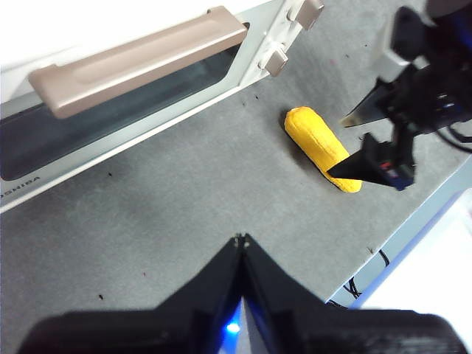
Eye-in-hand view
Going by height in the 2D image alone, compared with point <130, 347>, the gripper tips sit higher.
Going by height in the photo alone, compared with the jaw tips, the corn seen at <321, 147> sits higher.
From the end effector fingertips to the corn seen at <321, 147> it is 13 inches.
